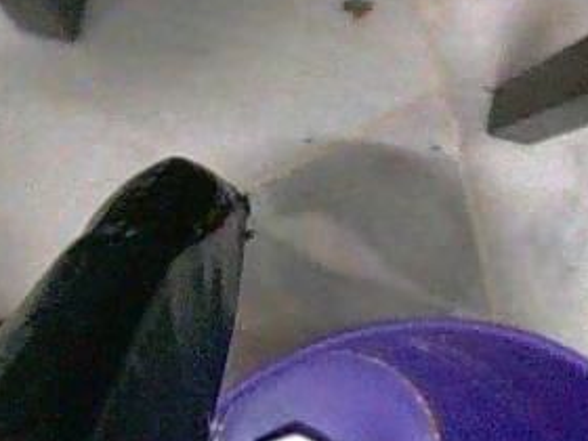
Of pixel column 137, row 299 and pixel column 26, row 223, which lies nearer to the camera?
pixel column 137, row 299
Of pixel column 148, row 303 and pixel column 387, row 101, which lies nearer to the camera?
pixel column 148, row 303
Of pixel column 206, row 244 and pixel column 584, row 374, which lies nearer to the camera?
pixel column 206, row 244
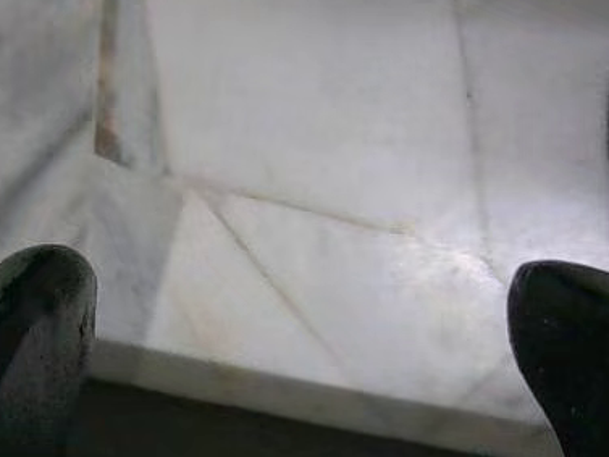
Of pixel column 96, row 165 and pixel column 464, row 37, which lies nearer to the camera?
pixel column 464, row 37
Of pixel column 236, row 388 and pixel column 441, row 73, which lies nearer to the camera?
pixel column 441, row 73
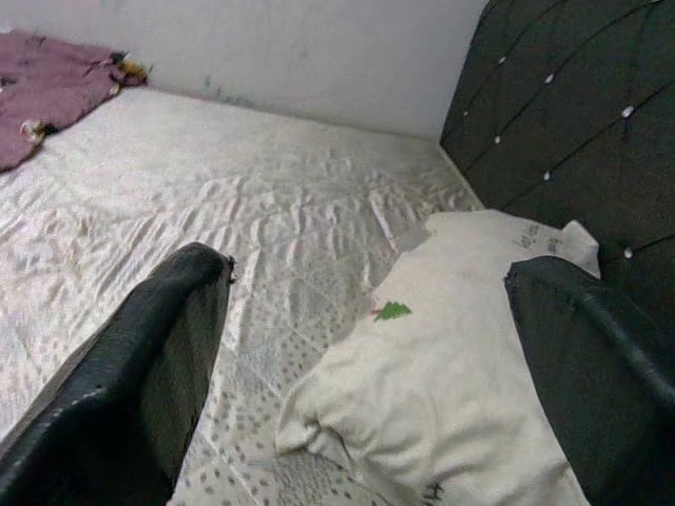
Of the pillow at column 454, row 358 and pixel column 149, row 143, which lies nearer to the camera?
the pillow at column 454, row 358
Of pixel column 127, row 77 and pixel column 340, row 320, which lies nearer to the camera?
pixel column 340, row 320
